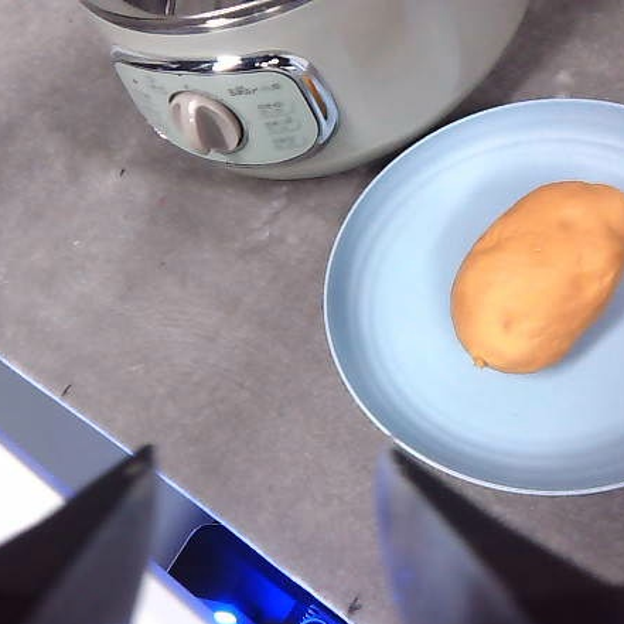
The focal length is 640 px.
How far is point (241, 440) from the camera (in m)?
0.35
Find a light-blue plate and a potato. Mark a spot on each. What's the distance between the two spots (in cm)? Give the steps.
Light-blue plate: pixel (617, 413), depth ≈ 28.7 cm
Potato: pixel (542, 272), depth ≈ 26.6 cm
Offset across the image ≈ 7.4 cm
Depth offset = 28.7 − 26.6 = 2.1 cm
Total distance = √(offset across the image² + depth offset²) = √(7.4² + 2.1²) = 7.7 cm
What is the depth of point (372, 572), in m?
0.30
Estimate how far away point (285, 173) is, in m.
0.36
